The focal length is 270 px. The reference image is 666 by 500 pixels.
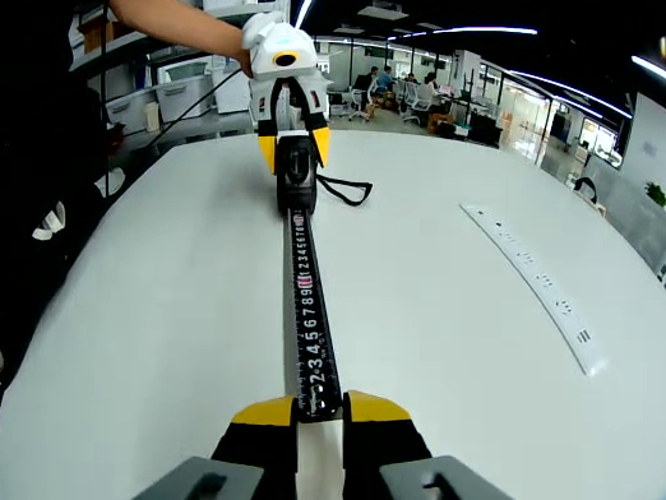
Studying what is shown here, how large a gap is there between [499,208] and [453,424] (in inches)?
14.49

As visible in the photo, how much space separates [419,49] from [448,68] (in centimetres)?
82.8

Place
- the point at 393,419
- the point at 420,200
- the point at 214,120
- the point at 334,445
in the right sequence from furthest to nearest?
the point at 214,120 > the point at 420,200 > the point at 334,445 > the point at 393,419

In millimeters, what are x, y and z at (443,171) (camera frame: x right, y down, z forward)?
(220, -158, 492)

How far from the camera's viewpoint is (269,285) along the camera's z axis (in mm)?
227

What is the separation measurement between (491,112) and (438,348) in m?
6.031

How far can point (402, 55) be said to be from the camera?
488.3cm

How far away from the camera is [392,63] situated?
499.8 cm

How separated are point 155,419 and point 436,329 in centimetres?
21.7

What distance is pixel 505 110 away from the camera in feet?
14.854

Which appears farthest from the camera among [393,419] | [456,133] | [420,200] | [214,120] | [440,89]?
[440,89]

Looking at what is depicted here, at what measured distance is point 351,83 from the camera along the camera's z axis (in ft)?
17.297

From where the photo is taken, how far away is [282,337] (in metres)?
0.186

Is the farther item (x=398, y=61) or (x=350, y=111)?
(x=398, y=61)

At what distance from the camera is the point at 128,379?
5.45 inches

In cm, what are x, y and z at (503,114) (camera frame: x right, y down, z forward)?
(374.9, -304.0, 452.0)

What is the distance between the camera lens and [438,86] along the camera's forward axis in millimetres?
4734

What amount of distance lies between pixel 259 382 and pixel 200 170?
1.408ft

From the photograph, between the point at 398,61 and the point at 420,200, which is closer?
the point at 420,200

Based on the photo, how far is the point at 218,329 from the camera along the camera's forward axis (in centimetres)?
18.6

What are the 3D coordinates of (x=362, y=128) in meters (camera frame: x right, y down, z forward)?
(0.475, -1.897, 3.883)

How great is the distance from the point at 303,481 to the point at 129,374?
14.5cm

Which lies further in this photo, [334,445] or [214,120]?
[214,120]
